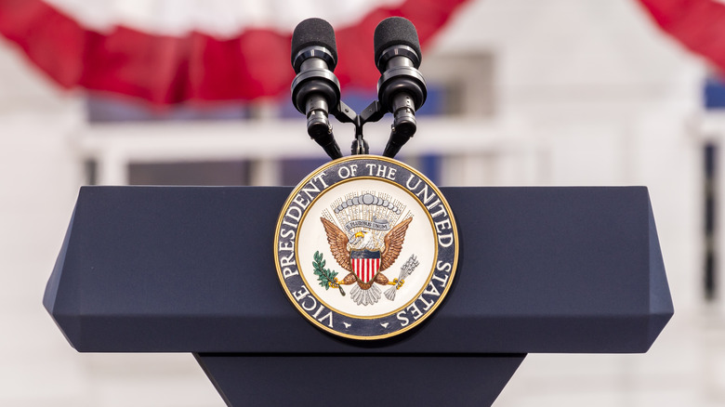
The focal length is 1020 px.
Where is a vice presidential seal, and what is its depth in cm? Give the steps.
Position in the image: (365, 248)
Opposite edges: (317, 170), (414, 326)
Size in the image = √((414 - 317)² + (326 - 170)²) = 184 px
Actual size ≈ 18.8 cm
Distance from the camera = focal length · actual size / size in the image = 1020 · 18.8 / 184 = 104.2 cm
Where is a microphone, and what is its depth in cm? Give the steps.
Position in the image: (317, 80)
Opposite edges: (309, 19), (332, 158)
Size in the image = √((332 - 309)² + (158 - 19)²) = 141 px
Actual size ≈ 15.0 cm
Distance from the camera = focal length · actual size / size in the image = 1020 · 15.0 / 141 = 108.5 cm
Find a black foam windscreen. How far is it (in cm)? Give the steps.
Position in the image: (395, 36)
Opposite edges: (373, 43), (416, 32)
Size in the image = √((416 - 373)² + (43 - 32)²) = 44 px
Actual size ≈ 4.9 cm
Distance from the camera = focal length · actual size / size in the image = 1020 · 4.9 / 44 = 113.6 cm
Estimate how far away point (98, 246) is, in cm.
105.8
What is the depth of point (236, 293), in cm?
105.9
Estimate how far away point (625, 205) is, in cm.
107.3
